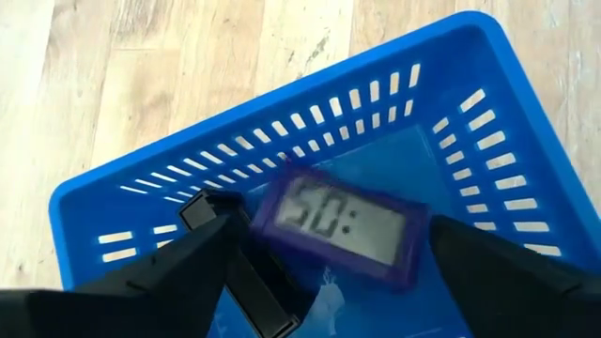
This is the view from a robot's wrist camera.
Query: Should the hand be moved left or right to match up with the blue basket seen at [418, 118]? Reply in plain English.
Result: Right, no doubt.
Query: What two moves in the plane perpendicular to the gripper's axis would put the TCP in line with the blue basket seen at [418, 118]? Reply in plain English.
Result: The gripper should go 0.041 m to the right and 0.032 m up.
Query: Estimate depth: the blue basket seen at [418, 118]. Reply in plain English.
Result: Looks like 0.134 m.
